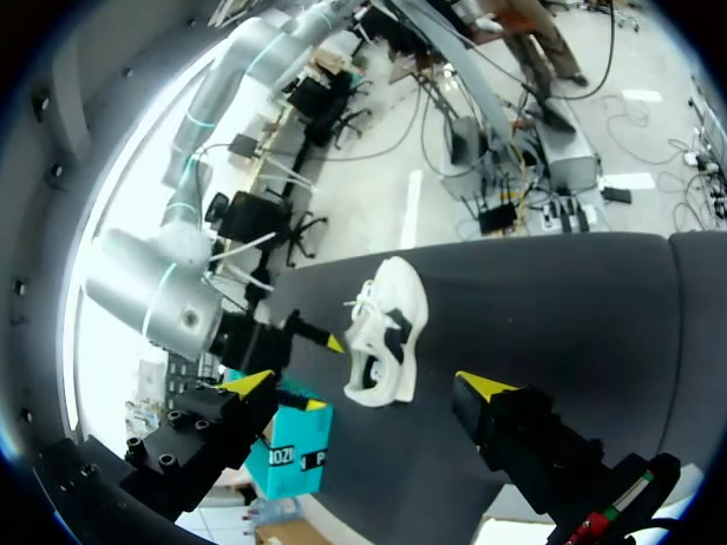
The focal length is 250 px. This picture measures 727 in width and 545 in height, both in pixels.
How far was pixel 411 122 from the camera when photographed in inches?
79.95

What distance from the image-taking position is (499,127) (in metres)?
0.81

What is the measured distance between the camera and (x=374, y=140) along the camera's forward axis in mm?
2351

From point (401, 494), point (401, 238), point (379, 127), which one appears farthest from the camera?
point (379, 127)

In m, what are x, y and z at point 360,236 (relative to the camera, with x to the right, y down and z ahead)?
(-0.024, -0.286, 1.973)

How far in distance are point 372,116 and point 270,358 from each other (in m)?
3.08

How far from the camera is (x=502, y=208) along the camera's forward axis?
3.396 ft

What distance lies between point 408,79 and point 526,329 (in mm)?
3248

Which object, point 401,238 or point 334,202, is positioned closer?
point 401,238

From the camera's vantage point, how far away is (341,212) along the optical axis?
7.559 feet

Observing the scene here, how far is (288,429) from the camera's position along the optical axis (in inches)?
17.82

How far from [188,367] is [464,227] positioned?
2.87m

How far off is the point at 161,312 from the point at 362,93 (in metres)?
4.01

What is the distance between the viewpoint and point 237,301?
2938mm

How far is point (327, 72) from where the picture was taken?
265.8 cm

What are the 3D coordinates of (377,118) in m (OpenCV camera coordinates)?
(0.151, -1.794, 2.504)

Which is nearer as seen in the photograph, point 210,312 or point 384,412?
point 210,312

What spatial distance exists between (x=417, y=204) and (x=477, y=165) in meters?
0.69

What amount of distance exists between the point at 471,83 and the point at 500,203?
2.013ft

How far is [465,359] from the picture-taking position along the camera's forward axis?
37.3 centimetres

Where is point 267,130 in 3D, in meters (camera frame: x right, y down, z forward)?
(-1.265, -1.880, 2.726)

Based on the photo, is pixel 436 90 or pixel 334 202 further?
pixel 334 202

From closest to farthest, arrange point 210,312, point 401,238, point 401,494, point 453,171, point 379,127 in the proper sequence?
point 210,312 < point 401,494 < point 453,171 < point 401,238 < point 379,127
